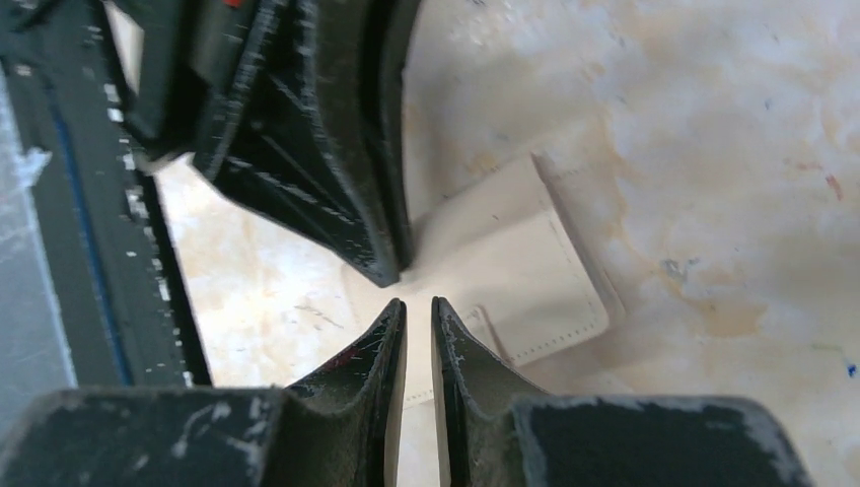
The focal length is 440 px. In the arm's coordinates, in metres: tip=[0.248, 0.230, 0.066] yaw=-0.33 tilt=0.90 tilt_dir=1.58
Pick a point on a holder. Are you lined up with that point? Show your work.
Holder: at (507, 264)
Spot straight below the gripper: (453, 293)
Gap right in the picture ≈ 0.022 m
Gap up in the picture ≈ 0.013 m
Picture right, in the arm's axes = (cos(yaw), sin(yaw)) = (cos(-0.33), sin(-0.33)) = (0.946, -0.324)
Picture up, in the arm's axes = (-sin(yaw), cos(yaw)) = (0.324, 0.946)
Move = gap right × picture right + gap up × picture up = 0.022 × (0.946, -0.324) + 0.013 × (0.324, 0.946) = (0.025, 0.005) m
Target = tip + move = (0.248, 0.230) + (0.025, 0.005) = (0.273, 0.235) m
Length of the move = √(0.025² + 0.005²) = 0.025 m
Lined up (within 0.02 m)? 0.025 ≥ 0.02, so no
